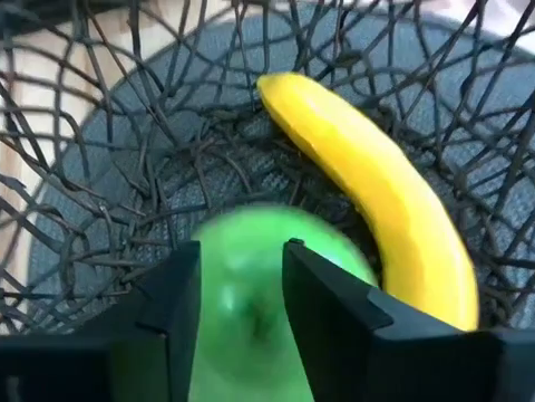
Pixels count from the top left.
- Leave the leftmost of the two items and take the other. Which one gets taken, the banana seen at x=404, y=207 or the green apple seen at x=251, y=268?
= the banana
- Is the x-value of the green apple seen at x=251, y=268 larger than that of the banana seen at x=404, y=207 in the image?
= no
